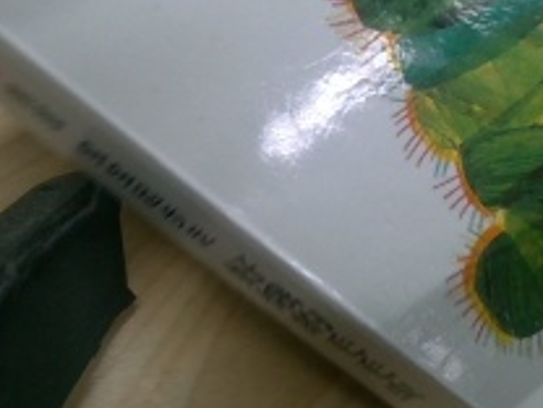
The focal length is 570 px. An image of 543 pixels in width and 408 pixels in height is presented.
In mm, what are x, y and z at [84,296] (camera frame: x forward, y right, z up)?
(76, -24, -12)

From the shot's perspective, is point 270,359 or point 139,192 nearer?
point 139,192

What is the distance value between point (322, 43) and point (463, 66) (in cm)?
2.3

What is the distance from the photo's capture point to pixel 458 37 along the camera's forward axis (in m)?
0.083

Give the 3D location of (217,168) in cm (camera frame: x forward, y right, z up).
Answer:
(7.2, -0.7, 0.5)

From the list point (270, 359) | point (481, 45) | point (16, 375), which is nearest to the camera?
point (16, 375)

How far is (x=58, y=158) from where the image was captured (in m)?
0.106

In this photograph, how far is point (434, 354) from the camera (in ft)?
0.261

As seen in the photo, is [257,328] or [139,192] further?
[257,328]

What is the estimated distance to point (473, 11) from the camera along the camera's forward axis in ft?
0.275

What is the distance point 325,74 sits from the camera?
0.077 m

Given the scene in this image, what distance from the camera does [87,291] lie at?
0.077 m

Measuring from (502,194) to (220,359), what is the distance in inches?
2.18

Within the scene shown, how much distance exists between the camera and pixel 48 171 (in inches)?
4.24

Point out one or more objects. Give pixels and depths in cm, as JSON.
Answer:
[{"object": "glossy cover", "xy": [283, 43], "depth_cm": 7.5}]

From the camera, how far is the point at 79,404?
0.091m

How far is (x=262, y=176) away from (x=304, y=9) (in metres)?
0.024

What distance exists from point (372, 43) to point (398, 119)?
12 mm
